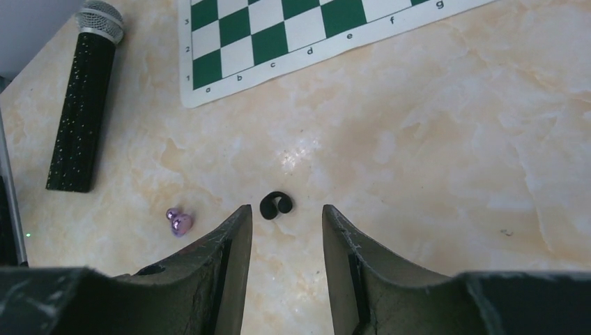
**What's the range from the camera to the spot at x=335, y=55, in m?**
0.263m

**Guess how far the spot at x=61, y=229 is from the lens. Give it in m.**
0.356m

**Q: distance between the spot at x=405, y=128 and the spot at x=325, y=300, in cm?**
14.2cm

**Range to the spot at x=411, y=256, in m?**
0.209m

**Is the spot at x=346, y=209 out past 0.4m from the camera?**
nope

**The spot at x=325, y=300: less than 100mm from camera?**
nope

